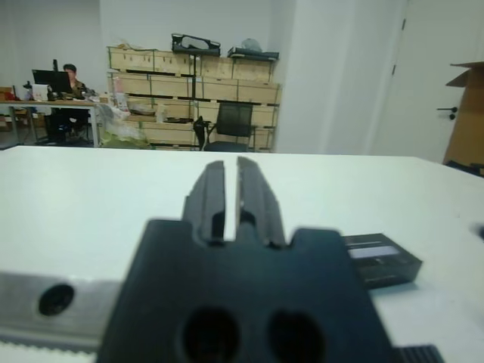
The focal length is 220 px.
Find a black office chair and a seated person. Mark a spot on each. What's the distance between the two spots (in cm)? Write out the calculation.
Black office chair: pixel (232, 125), depth: about 244.6 cm
Seated person: pixel (70, 76), depth: about 269.6 cm
Offset in the image plane: about 208.7 cm
Depth offset = 269.6 - 244.6 = 25.0 cm
Total distance = sqrt(offset in the image plane^2 + depth offset^2) = sqrt(208.7^2 + 25.0^2) = 210.2 cm
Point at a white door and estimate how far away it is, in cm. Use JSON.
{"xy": [442, 76], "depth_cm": 198.5}
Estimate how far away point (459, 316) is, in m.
0.179
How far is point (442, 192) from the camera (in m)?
0.481
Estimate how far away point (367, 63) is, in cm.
247.2
